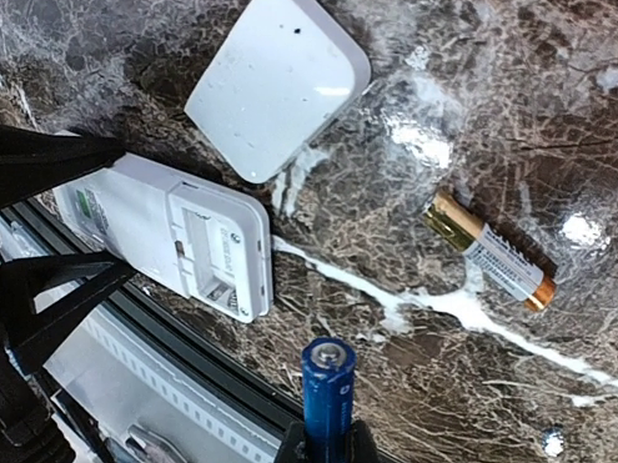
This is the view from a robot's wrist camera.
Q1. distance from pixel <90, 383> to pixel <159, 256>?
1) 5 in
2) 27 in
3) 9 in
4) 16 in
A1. 4

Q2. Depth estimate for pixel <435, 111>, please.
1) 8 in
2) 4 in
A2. 2

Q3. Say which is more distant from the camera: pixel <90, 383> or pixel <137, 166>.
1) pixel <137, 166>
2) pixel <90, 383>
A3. 2

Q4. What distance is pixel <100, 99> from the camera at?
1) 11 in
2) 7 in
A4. 2

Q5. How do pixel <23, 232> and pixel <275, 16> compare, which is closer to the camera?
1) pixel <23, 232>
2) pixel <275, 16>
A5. 2

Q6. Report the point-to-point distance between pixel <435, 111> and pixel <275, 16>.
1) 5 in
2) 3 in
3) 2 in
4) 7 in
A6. 3

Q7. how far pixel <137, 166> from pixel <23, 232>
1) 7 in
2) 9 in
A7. 2

